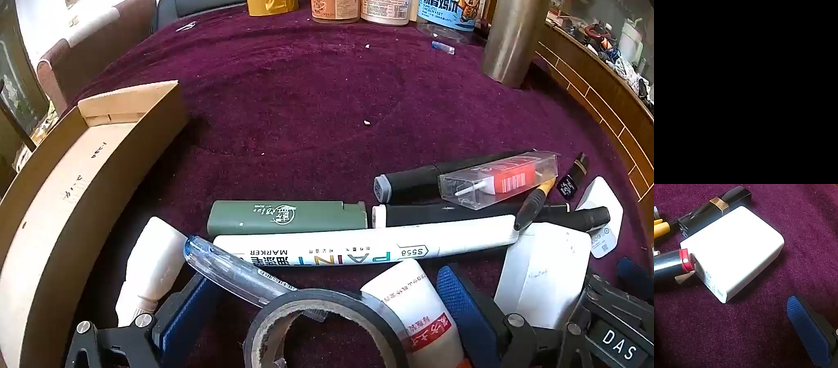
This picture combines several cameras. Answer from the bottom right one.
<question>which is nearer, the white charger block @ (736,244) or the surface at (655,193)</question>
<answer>the white charger block @ (736,244)</answer>
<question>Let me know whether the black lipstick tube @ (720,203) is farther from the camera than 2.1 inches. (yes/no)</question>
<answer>yes</answer>
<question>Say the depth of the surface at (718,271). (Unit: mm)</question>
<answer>96 millimetres</answer>
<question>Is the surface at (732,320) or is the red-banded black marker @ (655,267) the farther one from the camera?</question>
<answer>the surface at (732,320)</answer>
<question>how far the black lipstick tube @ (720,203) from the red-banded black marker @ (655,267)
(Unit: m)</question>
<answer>0.080 metres</answer>
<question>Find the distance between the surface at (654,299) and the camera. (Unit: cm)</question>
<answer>10.8 centimetres</answer>
